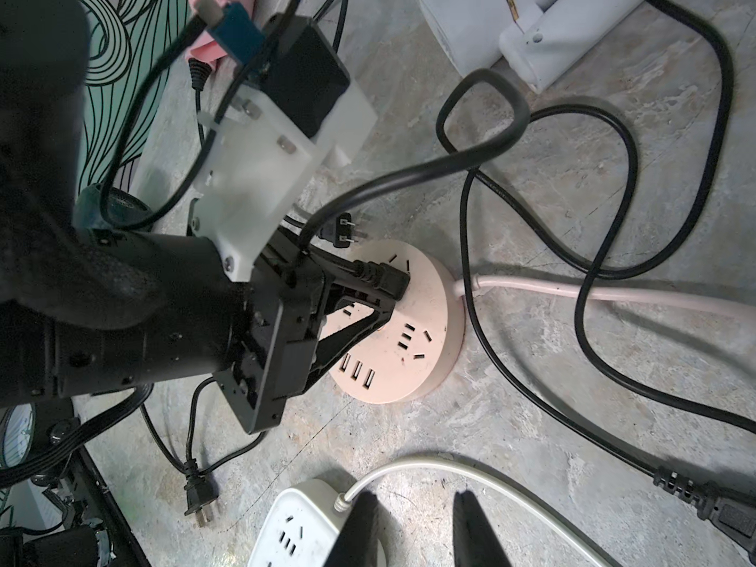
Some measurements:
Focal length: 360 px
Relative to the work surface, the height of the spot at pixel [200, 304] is 15.9 cm.
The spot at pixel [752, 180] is 0.0 cm above the work surface.
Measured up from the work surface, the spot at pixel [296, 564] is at 3.1 cm.
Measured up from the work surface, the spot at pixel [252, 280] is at 14.7 cm.
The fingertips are 15.0 cm off the work surface.
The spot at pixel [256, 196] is 15.2 cm above the work surface.
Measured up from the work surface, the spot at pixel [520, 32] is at 3.6 cm.
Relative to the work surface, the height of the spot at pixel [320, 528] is 3.0 cm.
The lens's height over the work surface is 24.0 cm.
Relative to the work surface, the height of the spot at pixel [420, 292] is 3.0 cm.
